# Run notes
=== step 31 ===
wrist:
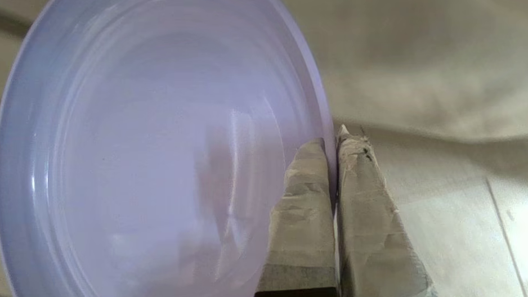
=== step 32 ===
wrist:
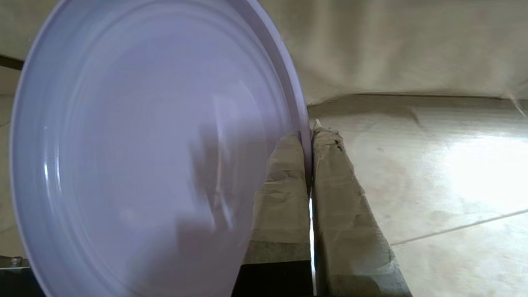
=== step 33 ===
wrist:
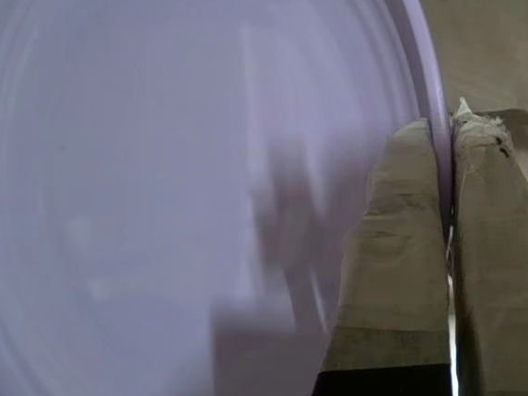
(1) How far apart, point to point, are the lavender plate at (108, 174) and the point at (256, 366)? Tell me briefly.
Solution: It's about 7.9 centimetres.
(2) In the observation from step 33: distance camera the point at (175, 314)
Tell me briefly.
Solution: Somewhere near 19.8 centimetres.
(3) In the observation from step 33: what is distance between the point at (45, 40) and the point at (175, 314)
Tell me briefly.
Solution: Just about 9.8 centimetres.
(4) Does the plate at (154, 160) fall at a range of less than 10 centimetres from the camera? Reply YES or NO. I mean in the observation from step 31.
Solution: NO
